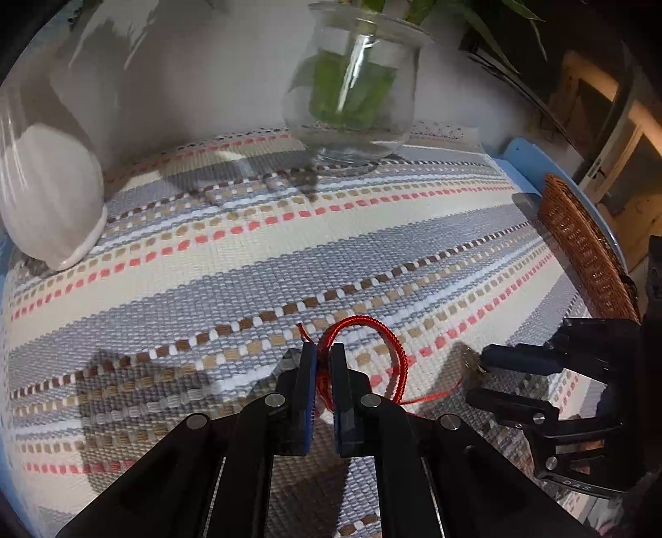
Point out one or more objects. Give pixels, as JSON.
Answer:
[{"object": "red bracelet", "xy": [382, 352]}]

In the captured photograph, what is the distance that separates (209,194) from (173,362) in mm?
133

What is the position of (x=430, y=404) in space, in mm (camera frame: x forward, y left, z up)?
(126, -59, -70)

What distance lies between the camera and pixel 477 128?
37.2cm

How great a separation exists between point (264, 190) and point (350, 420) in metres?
0.179

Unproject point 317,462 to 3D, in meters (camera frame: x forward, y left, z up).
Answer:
(0.101, 0.004, -0.087)

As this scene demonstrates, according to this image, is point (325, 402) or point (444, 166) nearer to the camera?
point (325, 402)

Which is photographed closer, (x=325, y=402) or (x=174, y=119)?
(x=325, y=402)

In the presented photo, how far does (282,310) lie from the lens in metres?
0.141

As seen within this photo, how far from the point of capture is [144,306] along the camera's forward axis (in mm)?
125

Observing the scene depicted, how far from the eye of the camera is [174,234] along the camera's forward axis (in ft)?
0.510

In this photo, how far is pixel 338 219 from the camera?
18.9cm

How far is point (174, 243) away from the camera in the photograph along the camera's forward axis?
0.151 meters

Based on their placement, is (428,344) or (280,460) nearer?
(280,460)

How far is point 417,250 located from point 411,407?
0.383 feet

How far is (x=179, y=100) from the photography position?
174mm

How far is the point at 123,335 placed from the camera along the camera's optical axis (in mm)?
112

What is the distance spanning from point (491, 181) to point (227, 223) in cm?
36.5
